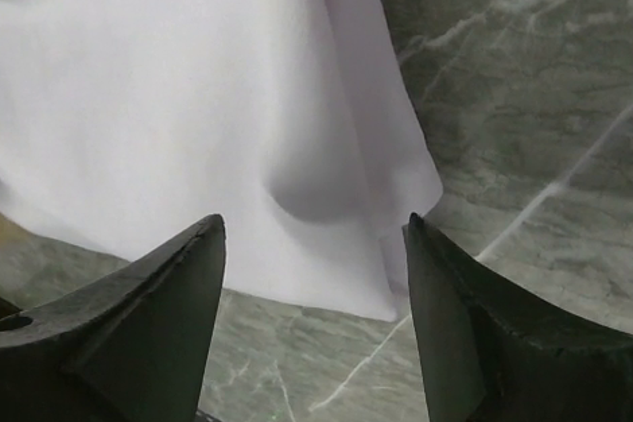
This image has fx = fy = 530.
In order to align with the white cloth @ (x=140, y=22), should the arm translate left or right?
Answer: It's left for the white cloth @ (x=140, y=22).
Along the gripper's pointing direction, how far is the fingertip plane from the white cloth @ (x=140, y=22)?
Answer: It's 2.4 in.
